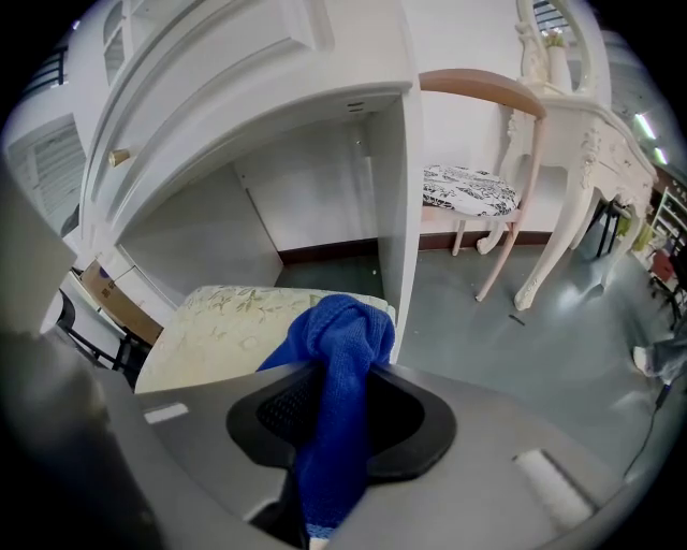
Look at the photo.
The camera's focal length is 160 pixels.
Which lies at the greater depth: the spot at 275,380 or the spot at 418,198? the spot at 418,198
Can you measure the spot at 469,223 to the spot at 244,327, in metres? roughly 0.928 m
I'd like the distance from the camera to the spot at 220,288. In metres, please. roughly 0.206 m
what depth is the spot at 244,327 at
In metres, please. roughly 0.145 m
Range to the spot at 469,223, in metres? roughly 0.657 m
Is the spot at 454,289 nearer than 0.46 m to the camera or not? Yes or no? no
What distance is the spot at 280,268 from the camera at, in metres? roughly 0.900 m
